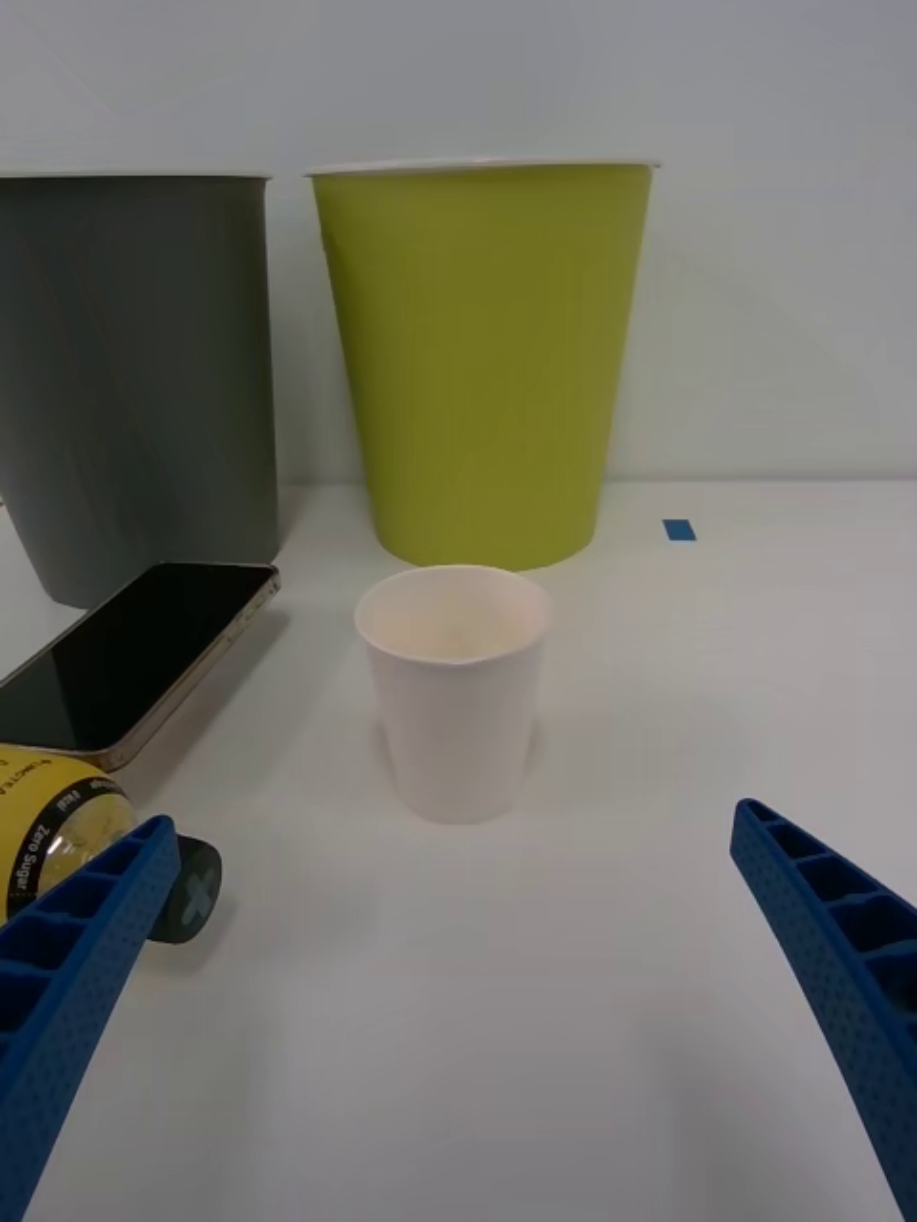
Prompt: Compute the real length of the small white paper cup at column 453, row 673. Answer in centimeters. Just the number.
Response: 10

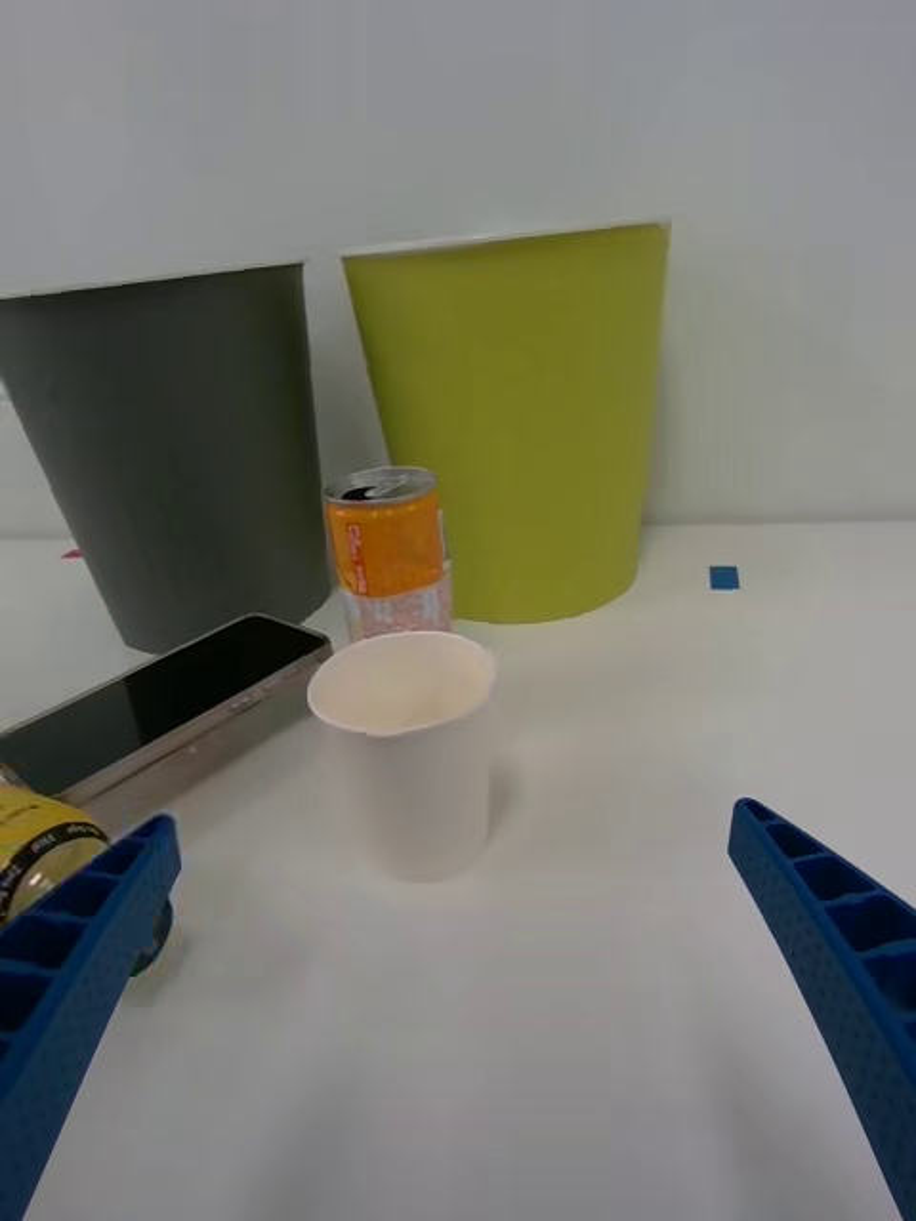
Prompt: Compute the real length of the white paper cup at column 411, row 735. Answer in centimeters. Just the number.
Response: 10

